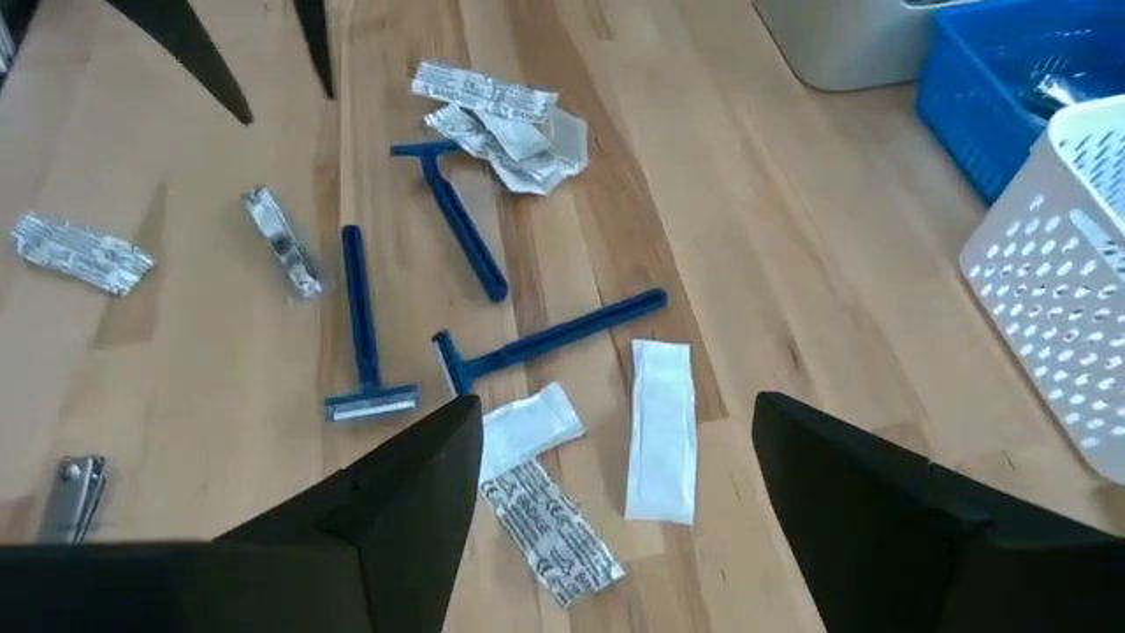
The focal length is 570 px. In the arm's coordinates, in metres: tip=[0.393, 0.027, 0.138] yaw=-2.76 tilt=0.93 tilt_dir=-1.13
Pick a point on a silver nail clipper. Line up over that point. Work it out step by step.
Silver nail clipper: pixel (79, 477)
Spot straight below the gripper: (625, 551)
Offset right in the image ≈ -0.229 m
Offset up in the image ≈ 0.026 m
Image right, in the arm's axes = (cos(yaw), sin(yaw)) = (cos(-2.76), sin(-2.76)) = (-0.928, -0.372)
Image up, in the arm's axes = (-sin(yaw), cos(yaw)) = (0.372, -0.928)
Move = offset right × image right + offset up × image up = -0.229 × (-0.928, -0.372) + 0.026 × (0.372, -0.928) = (0.222, 0.061) m
Goal = tip + move = (0.393, 0.027) + (0.222, 0.061) = (0.615, 0.088) m
Distance to move = √(0.222² + 0.061²) = 0.230 m
Lined up to begin with (within 0.02 m)? 0.230 ≥ 0.02, so no
